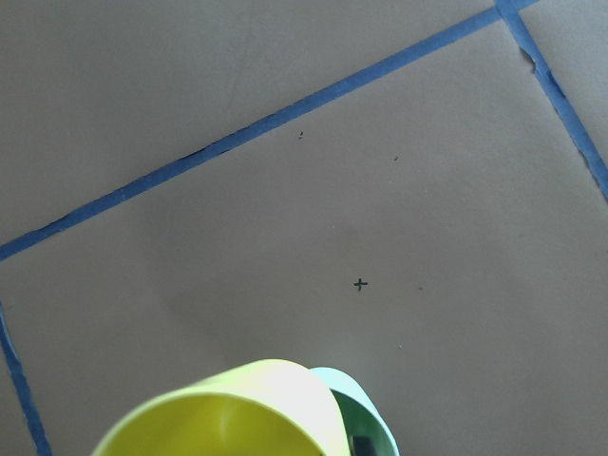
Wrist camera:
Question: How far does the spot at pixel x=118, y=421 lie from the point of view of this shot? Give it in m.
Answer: About 0.287 meters

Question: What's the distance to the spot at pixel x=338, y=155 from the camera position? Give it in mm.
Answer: About 290 millimeters

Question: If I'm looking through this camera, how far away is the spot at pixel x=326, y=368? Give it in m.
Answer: About 0.274 meters

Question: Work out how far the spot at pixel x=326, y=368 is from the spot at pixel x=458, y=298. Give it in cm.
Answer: About 9.3 centimeters

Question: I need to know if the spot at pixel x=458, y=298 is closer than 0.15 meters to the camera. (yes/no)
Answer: No

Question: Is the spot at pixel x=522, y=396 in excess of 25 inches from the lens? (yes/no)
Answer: No

